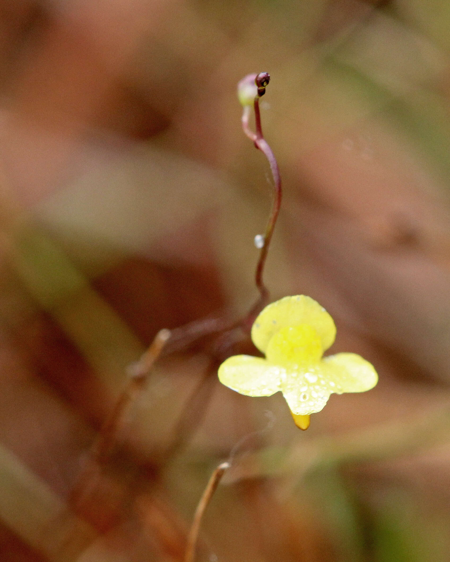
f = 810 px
Is pixel 38,325 farther from the camera than the yellow petal at 293,318? Reply YES or NO. -> YES
Is it the yellow flower at 297,359 or pixel 138,438 that's farther from the camera? -> pixel 138,438
Please report the distance between the lens and the thin dry twig at 128,395. A rough figure will do. -> ~6 centimetres
Range to pixel 214,420? A rough figure will do. -> ~8 centimetres
Guess how far pixel 372,402 is from the lens. A rough figure will do. -> ~8 centimetres
Distance, the thin dry twig at 128,395 to pixel 138,438? A rough figure will do. -> ~2 centimetres
